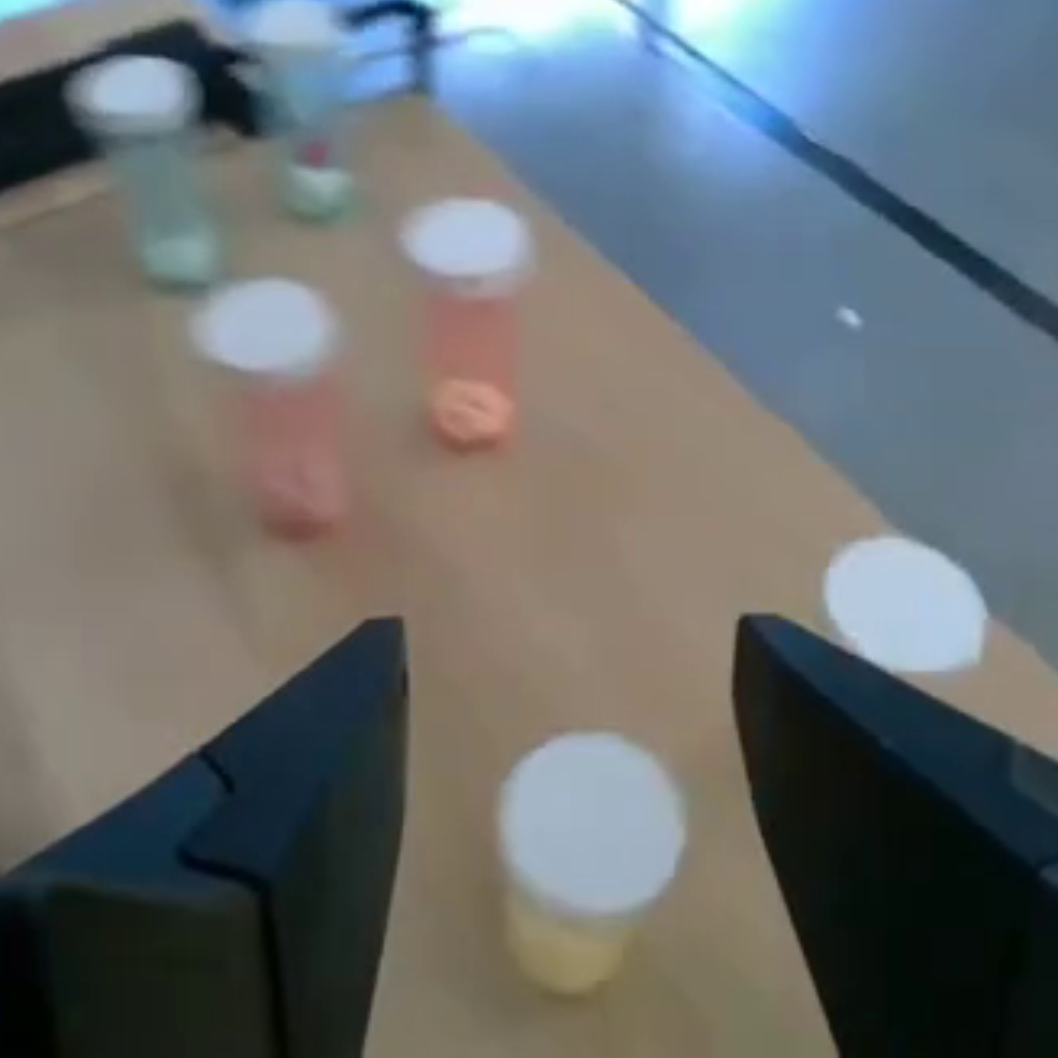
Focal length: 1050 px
Operator: What's the minimum gripper opening that fits around the white cap at (591, 830)? Tell me briefly.
Robot: Close to 26 millimeters.
Operator: Between the pink bottle at (262, 327) and the white cap at (591, 830), what's the distance? Tell me briefly.
Robot: Around 120 millimeters, point to point.
Operator: Which one is farther, camera-wise: the pink bottle at (262, 327) or the white cap at (591, 830)? Answer in a sentence.
Robot: It's the pink bottle.
